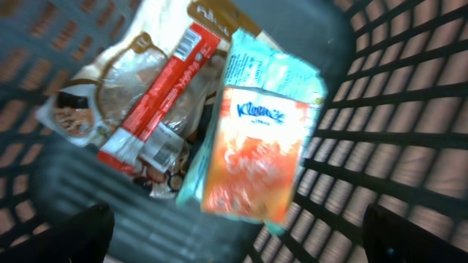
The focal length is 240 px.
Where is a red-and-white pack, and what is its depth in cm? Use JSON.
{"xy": [119, 152], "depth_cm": 20.9}
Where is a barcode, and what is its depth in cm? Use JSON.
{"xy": [191, 39], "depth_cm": 23.9}
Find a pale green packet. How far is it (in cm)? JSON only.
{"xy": [260, 68], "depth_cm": 13.7}
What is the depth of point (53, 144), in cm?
23.2
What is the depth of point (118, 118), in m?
0.220
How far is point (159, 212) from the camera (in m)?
0.256
